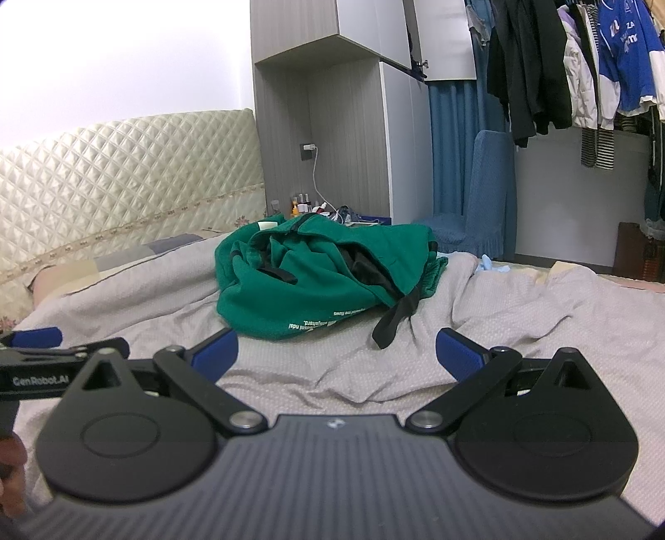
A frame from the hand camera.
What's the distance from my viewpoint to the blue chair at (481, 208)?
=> about 1369 millimeters
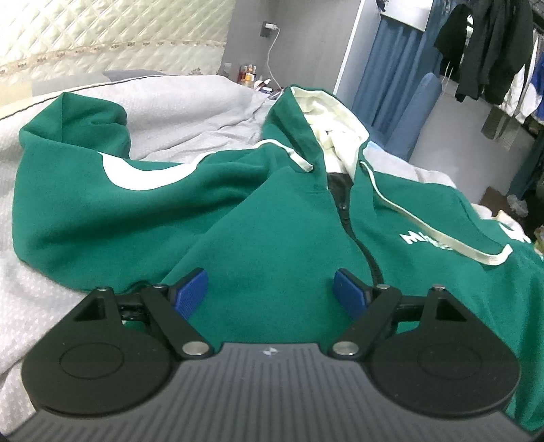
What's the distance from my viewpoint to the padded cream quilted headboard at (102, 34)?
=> about 442 millimeters
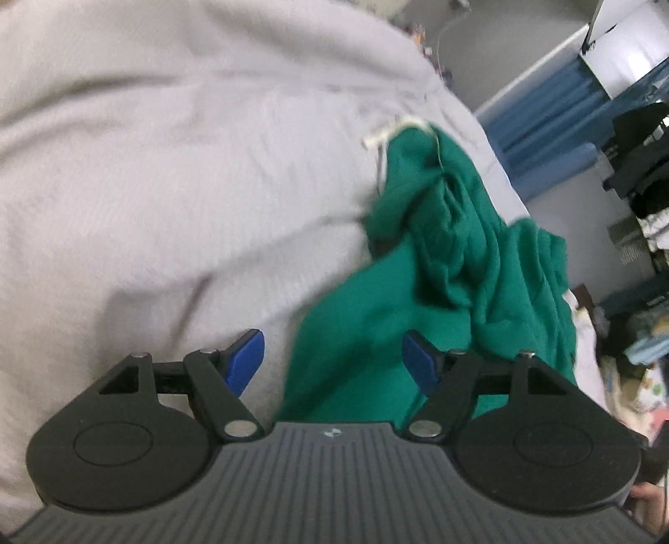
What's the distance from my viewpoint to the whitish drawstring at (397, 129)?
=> about 424 millimeters
